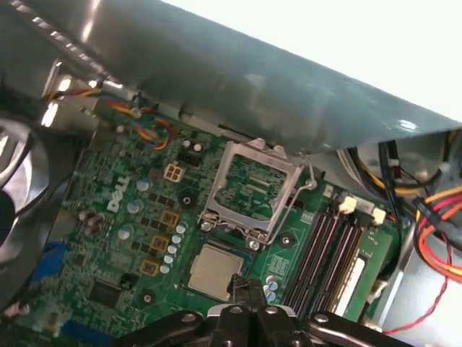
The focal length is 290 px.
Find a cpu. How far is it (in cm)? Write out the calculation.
Position in the image: (214, 269)
Opposite edges: (205, 293), (223, 250)
Span in the image = sqrt((223 - 205)^2 + (293 - 250)^2) = 47 px
Physical span: about 3.3 cm
Depth = focal length * physical span / span in the image = 290 * 3.3 / 47 = 20.4 cm
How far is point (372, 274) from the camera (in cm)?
16.9
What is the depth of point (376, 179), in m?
0.195
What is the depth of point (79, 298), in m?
0.202
